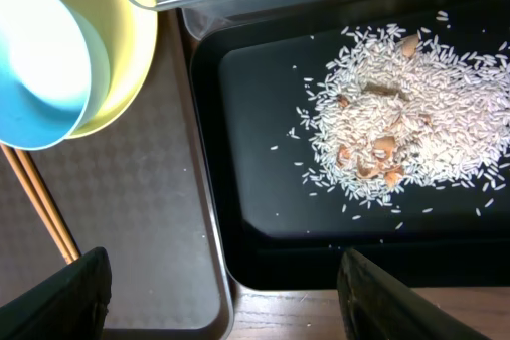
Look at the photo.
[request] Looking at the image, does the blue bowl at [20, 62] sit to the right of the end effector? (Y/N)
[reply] N
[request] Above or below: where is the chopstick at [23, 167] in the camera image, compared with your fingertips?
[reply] above
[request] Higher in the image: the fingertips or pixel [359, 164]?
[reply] pixel [359, 164]
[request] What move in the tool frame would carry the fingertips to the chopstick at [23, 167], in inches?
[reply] left by 8 / down by 3 / forward by 8
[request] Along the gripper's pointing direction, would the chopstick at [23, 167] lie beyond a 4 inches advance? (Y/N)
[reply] Y
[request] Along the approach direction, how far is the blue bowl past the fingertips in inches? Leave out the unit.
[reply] 9
